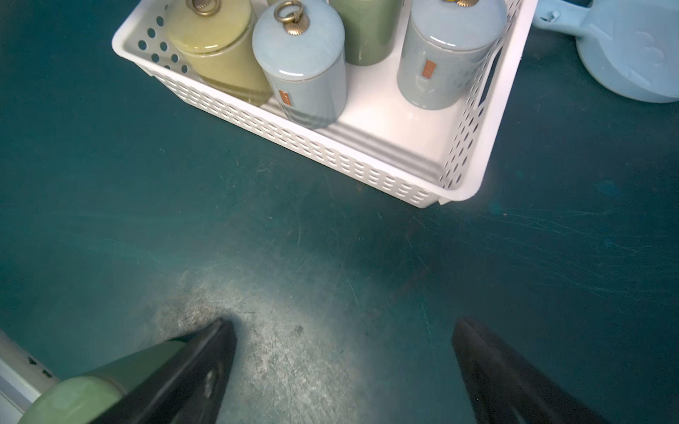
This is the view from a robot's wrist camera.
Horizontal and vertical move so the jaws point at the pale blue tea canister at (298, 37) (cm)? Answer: 4.1 left and 11.4 up
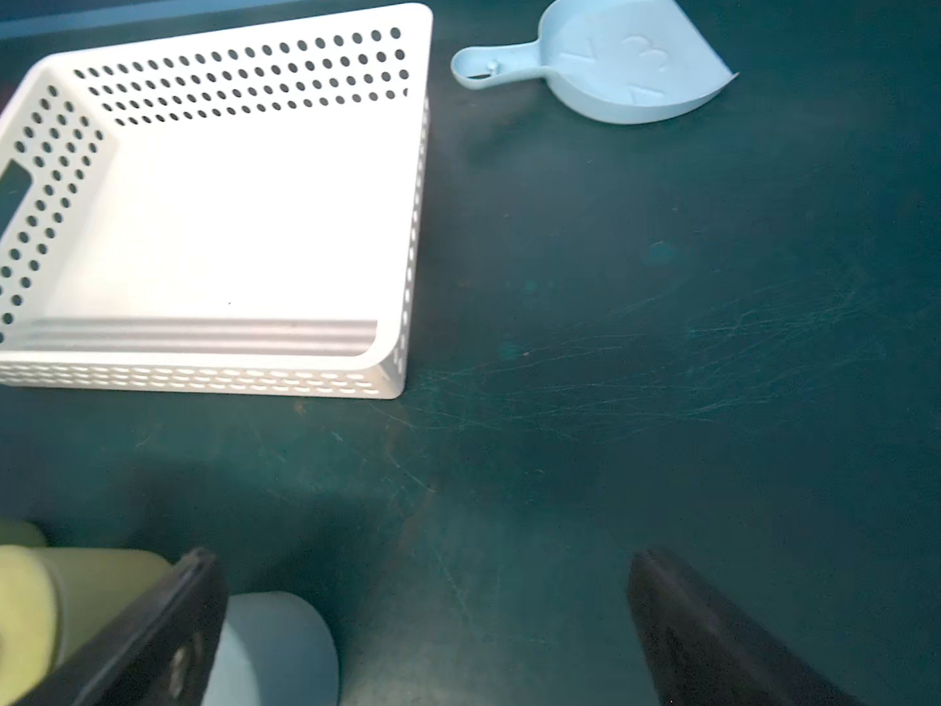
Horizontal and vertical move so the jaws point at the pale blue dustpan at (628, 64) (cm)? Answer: 16.4 right and 11.4 up
